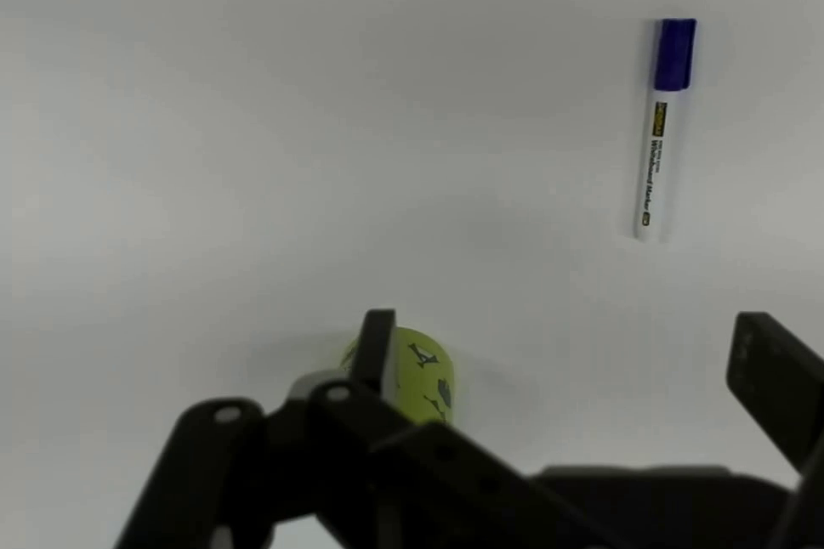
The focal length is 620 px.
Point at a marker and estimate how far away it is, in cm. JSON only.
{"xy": [675, 29], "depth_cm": 34.3}
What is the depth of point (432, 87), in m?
0.37
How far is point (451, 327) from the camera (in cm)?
43.4
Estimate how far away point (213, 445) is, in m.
0.10
